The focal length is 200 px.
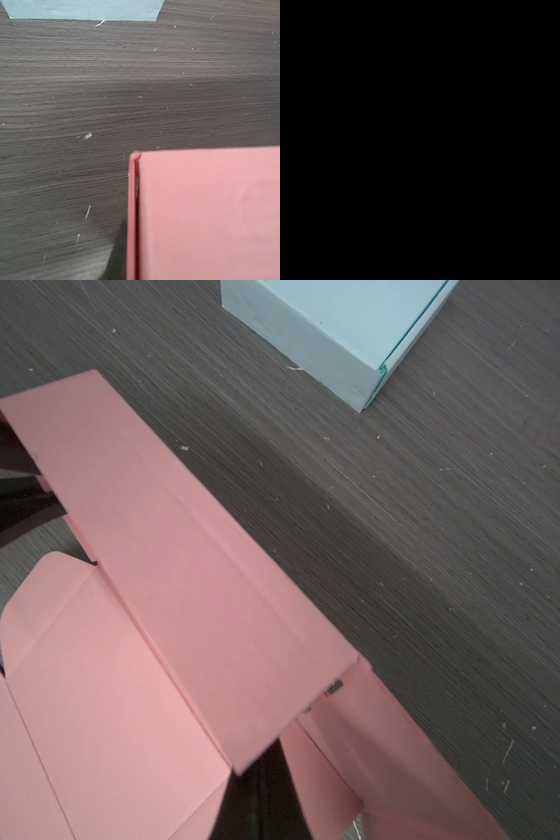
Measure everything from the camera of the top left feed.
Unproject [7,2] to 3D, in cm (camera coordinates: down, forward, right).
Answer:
(-10.9, 15.5, -11.2)

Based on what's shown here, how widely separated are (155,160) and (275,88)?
256mm

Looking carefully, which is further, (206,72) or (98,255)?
(206,72)

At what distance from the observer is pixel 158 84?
20.1cm

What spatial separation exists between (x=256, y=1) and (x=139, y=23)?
0.633 ft

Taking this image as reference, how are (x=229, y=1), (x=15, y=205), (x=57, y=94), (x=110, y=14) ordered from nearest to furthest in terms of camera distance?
1. (x=15, y=205)
2. (x=57, y=94)
3. (x=110, y=14)
4. (x=229, y=1)

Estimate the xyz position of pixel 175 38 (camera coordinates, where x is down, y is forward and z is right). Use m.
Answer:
(-0.110, 0.218, 0.042)

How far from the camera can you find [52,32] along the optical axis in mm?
179

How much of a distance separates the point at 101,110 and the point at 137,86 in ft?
0.143

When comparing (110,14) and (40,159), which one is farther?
(110,14)

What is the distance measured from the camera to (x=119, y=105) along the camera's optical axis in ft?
0.606

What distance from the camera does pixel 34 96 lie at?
0.165 m

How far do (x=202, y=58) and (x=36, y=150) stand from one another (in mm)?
195

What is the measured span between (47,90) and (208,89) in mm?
165

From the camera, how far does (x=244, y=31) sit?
25.1cm

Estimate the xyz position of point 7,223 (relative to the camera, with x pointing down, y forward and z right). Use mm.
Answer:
(55, 145, -96)

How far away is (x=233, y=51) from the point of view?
0.239m

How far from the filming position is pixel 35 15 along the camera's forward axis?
174 millimetres

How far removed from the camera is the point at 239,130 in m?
0.218

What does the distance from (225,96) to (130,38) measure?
4.81 inches

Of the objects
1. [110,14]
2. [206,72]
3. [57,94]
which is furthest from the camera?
[206,72]

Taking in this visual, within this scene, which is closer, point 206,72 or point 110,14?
point 110,14

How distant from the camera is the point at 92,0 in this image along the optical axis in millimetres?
171
